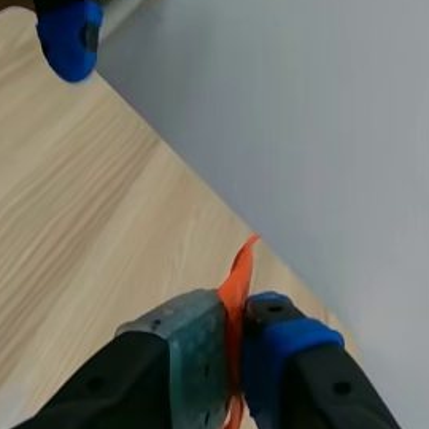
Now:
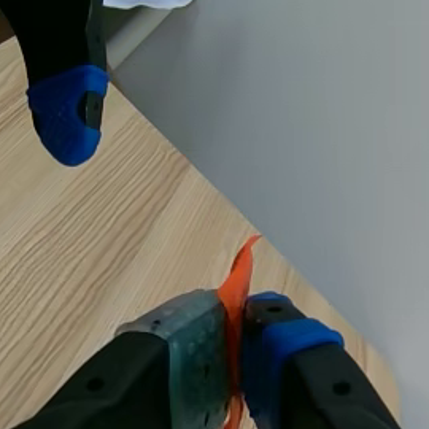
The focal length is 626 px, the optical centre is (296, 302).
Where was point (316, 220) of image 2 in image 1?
[281, 195]
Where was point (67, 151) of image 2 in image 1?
[70, 68]
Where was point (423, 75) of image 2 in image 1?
[377, 58]
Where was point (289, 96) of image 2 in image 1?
[254, 79]
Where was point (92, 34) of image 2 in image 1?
out of view
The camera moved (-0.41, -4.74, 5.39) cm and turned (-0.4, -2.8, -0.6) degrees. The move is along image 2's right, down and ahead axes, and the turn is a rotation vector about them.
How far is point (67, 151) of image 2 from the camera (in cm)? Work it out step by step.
Same point in image 1: (70, 68)
Lens distortion: small
Corrected for the turn = (70, 68) rotated by (0.4, 2.8, 0.6) degrees = (106, 65)
Shift in y = 65 - 151 = -86 px
Pixels from centre = 65 - 302 = -237 px
Depth = (focal length · move down - pixels from centre · move ahead) / shift = (626 · (-4.74) - (-237) · 5.39) / (-86) = (-2967.24 - (-1277.43)) / (-86) = -1689.81 / (-86) = 19.6 cm
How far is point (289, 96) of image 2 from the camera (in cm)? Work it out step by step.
Same point in image 1: (254, 79)
Lens distortion: small
Corrected for the turn = (254, 79) rotated by (0.4, 2.8, 0.6) degrees = (287, 74)
Shift in y = 74 - 96 = -22 px
Pixels from centre = 74 - 302 = -228 px
Depth = (focal length · move down - pixels from centre · move ahead) / shift = (626 · (-4.74) - (-228) · 5.39) / (-22) = (-2967.24 - (-1228.92)) / (-22) = -1738.32 / (-22) = 79.0 cm
